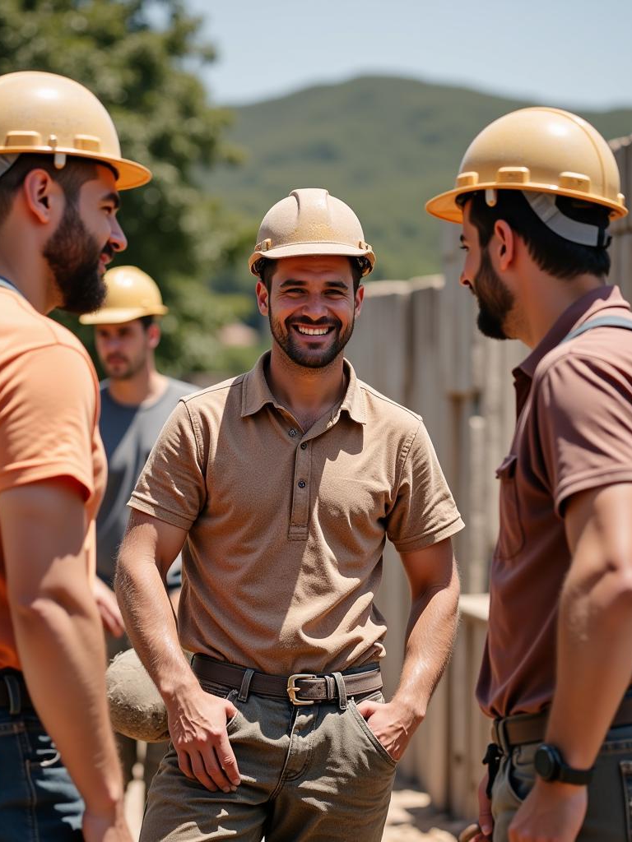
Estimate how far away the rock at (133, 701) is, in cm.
375.0
